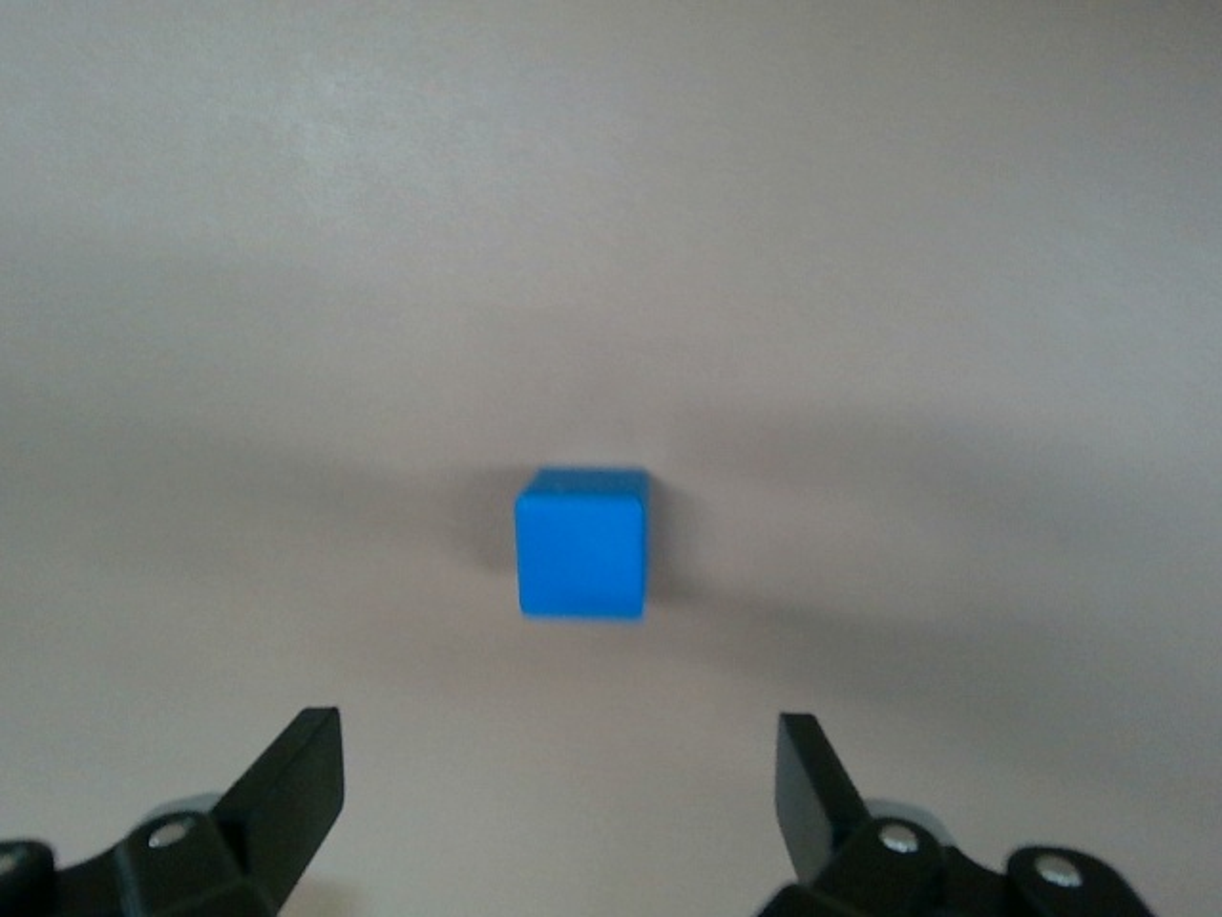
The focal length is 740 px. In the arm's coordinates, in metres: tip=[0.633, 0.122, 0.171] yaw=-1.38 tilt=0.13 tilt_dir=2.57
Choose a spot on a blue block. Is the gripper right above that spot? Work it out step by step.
Blue block: pixel (583, 543)
Where the gripper would land: (612, 555)
Error right in the image ≈ -0.010 m
Error up in the image ≈ 0.004 m
Image right, in the arm's axes = (cos(yaw), sin(yaw)) = (cos(-1.38), sin(-1.38)) = (0.190, -0.982)
Image up, in the arm's axes = (-sin(yaw), cos(yaw)) = (0.982, 0.190)
Move = error right × image right + error up × image up = -0.010 × (0.190, -0.982) + 0.004 × (0.982, 0.190) = (0.002, 0.011) m
Target = tip + move = (0.633, 0.122) + (0.002, 0.011) = (0.635, 0.133) m
Length of the move = √(0.002² + 0.011²) = 0.011 m
Lined up (within 0.02 m)? 0.011 < 0.02, so yes
